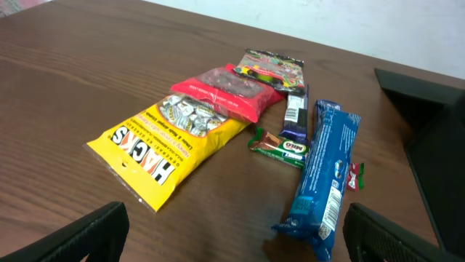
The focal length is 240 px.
Input: In a right-to-left scan of the image, is the yellow bag seen at <152, 149> met after or before the midpoint?
Output: after
Input: Where would you grab the yellow bag seen at <152, 149>, its right or left side, to pull it in toward the middle of the image?
Output: right
